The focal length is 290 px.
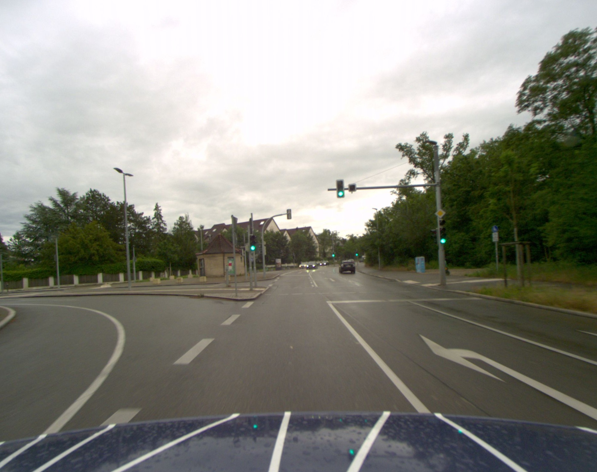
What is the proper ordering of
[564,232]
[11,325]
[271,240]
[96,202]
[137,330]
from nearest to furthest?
[137,330], [11,325], [564,232], [96,202], [271,240]

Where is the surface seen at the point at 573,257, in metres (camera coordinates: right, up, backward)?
(13.91, -1.18, -15.34)

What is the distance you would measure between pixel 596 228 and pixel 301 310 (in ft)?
44.3

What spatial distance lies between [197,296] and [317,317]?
840cm

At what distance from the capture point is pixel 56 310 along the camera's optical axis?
11.5 meters

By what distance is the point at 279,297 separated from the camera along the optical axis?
14097 mm

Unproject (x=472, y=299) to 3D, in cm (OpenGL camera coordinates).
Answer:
(700, -260, -1186)

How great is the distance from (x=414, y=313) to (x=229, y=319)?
5658 millimetres

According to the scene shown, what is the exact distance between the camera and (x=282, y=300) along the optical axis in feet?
42.2

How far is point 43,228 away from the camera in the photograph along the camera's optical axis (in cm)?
5570

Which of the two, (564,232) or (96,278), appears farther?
(96,278)

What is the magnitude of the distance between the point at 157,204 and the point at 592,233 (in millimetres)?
53362

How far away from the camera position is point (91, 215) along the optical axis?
56.0 meters

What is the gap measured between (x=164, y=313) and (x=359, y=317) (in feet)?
22.6

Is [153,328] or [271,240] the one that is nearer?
[153,328]

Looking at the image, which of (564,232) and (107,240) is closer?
(564,232)

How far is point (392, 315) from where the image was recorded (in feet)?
28.8

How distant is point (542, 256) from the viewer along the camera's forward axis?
23.9 m

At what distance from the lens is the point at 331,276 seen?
29320 millimetres

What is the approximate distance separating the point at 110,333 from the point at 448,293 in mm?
13618

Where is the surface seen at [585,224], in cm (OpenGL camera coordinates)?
(1269, 41, -1359)

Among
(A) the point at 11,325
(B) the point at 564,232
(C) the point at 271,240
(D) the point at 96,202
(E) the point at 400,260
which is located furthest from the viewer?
(C) the point at 271,240

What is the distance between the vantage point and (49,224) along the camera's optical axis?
54.2 meters
